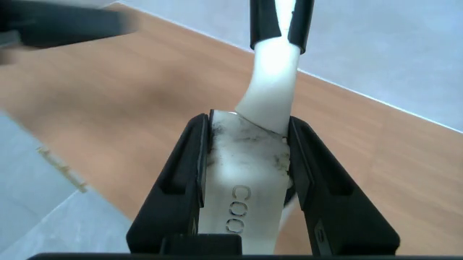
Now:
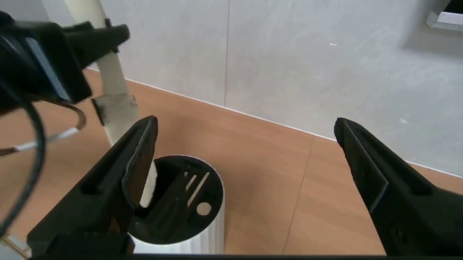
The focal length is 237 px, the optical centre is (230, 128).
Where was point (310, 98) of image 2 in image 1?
[398, 61]
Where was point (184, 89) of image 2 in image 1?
[241, 40]
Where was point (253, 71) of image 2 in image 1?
[330, 21]
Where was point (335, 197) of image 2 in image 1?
[413, 182]
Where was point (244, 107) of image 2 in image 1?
[308, 66]
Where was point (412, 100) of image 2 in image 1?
out of view
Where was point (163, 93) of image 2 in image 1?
[215, 43]
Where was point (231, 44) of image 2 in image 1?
out of view
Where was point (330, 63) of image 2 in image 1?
[444, 13]
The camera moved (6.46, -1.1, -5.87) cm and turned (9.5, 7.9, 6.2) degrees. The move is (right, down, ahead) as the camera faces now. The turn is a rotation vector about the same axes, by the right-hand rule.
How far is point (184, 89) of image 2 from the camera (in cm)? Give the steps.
Same point in image 1: (241, 40)
Lens distortion: small
With the camera's turn undone = (241, 40) rotated by (-9.5, -7.9, -6.2) degrees = (201, 83)
Parallax in x = 201 - 184 = 17 px
Pixels from centre = 201 - 230 = -29 px
Depth = (focal length * move right - pixels from centre * move ahead) / parallax = (237 * 6.46 - (-29) * (-5.87)) / 17 = (1531.02 - 170.23) / 17 = 1360.79 / 17 = 80.0 cm
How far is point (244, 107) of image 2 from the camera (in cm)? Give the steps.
Same point in image 1: (308, 66)
Lens distortion: small
With the camera's turn undone = (308, 66) rotated by (-9.5, -7.9, -6.2) degrees = (267, 102)
Parallax in x = 267 - 244 = 23 px
Pixels from centre = 267 - 230 = 37 px
Depth = (focal length * move right - pixels from centre * move ahead) / parallax = (237 * 6.46 - 37 * (-5.87)) / 23 = (1531.02 - (-217.19)) / 23 = 1748.21 / 23 = 76.0 cm
